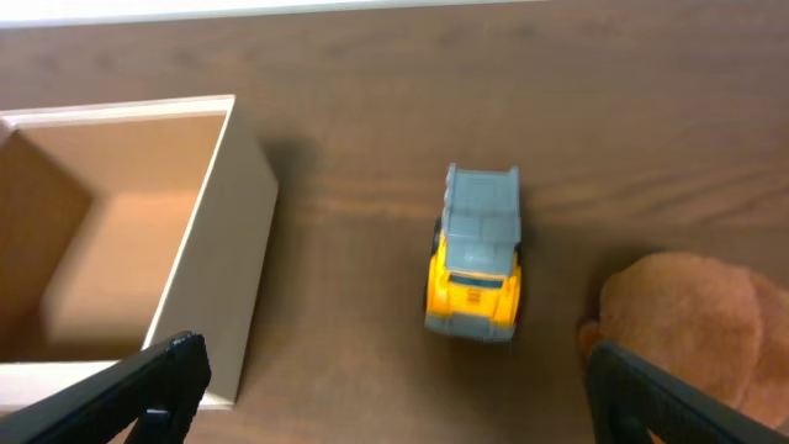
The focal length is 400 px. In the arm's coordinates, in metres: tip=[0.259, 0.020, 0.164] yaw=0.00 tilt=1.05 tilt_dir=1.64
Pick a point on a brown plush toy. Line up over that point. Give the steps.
Brown plush toy: at (694, 312)
Going straight down, the gripper lands: below the picture
Error right in the picture ≈ 0.135 m
Error up in the picture ≈ 0.049 m
Picture right, in the arm's axes = (cos(yaw), sin(yaw)) = (cos(0.00), sin(0.00)) = (1.000, 0.000)
Picture up, in the arm's axes = (-sin(yaw), cos(yaw)) = (0.000, 1.000)
Move = error right × picture right + error up × picture up = 0.135 × (1.000, 0.000) + 0.049 × (0.000, 1.000) = (0.135, 0.049) m
Goal = tip + move = (0.259, 0.020) + (0.135, 0.049) = (0.394, 0.069) m
Distance to move = √(0.135² + 0.049²) = 0.144 m
Lined up to begin with (within 0.02 m)? 0.144 ≥ 0.02, so no
